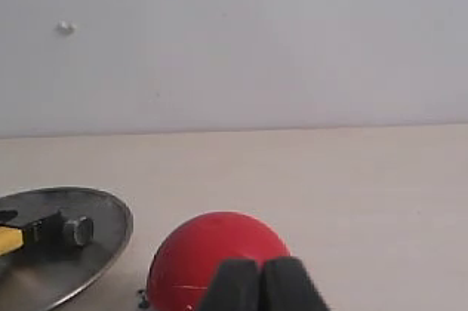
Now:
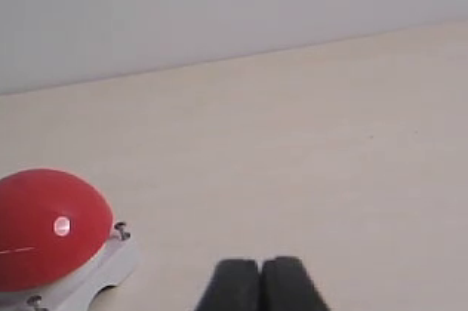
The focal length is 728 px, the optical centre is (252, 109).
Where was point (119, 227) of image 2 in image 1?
hidden
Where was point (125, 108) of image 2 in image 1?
[305, 160]
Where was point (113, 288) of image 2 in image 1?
out of view
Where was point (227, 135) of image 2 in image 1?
[408, 202]
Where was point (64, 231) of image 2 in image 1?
hidden
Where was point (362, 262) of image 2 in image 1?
out of view
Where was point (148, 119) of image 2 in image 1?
[328, 174]
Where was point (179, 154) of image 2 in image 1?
[358, 215]
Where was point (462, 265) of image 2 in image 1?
out of view
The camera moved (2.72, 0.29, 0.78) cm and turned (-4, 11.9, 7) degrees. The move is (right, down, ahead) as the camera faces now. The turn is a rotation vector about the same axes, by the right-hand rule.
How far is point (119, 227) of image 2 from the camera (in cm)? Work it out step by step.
Same point in image 1: hidden, so can't triangulate
Estimated depth ~ 45.7 cm
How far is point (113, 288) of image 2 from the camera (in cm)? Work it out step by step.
Same point in image 1: out of view, so can't triangulate
Estimated depth ~ 45.2 cm
